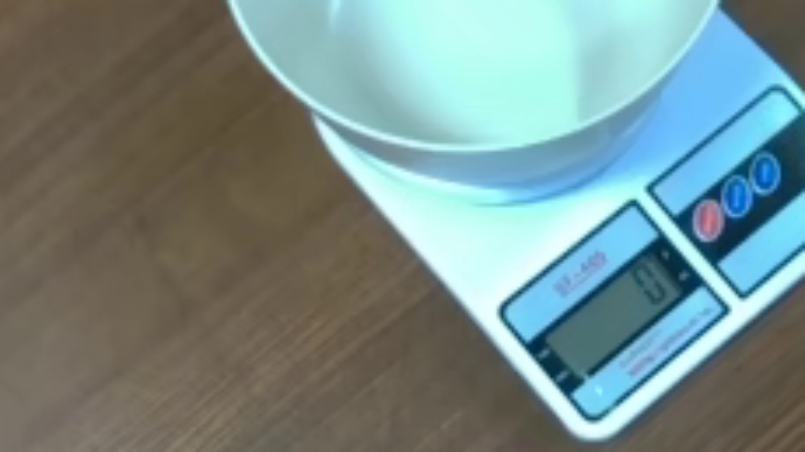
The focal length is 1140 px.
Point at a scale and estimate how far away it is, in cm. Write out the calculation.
Pixel: (617, 275)
Edge pixels: (456, 294), (752, 42)
Size in the image = sqrt((752 - 456)^2 + (294 - 42)^2) = 389 px
Actual size: about 15.0 cm
Distance from the camera = focal length * actual size / size in the image = 1140 * 15.0 / 389 = 44.0 cm
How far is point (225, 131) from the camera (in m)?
0.464
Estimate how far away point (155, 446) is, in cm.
43.4
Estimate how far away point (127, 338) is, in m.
0.445
